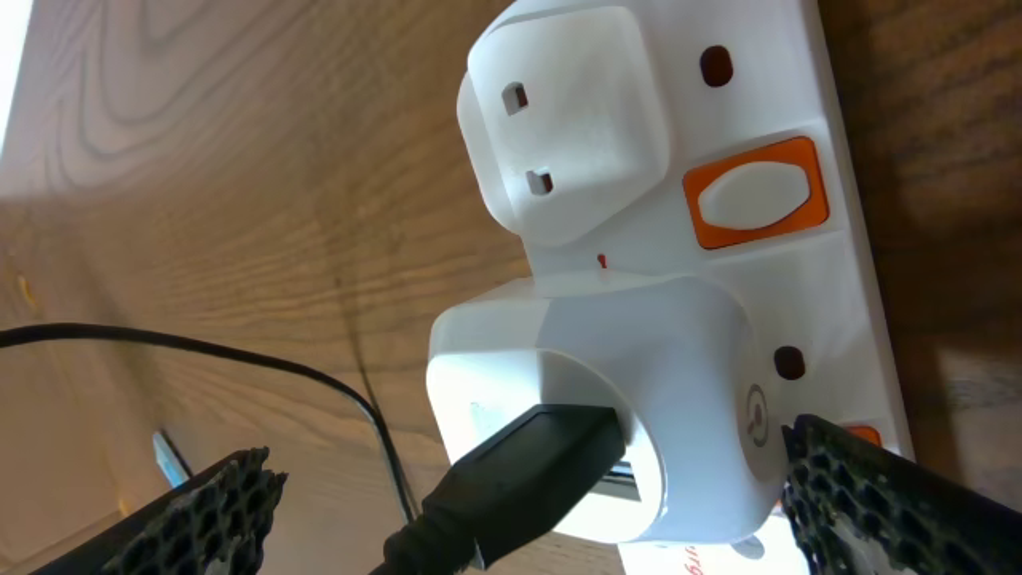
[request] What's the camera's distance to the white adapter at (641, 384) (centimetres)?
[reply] 7.6 centimetres
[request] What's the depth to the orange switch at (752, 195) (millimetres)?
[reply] 90 millimetres
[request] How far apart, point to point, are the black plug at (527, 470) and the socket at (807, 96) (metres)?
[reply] 0.074 metres
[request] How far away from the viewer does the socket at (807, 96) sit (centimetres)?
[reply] 8.4 centimetres
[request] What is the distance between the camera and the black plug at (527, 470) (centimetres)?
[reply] 6.6 centimetres
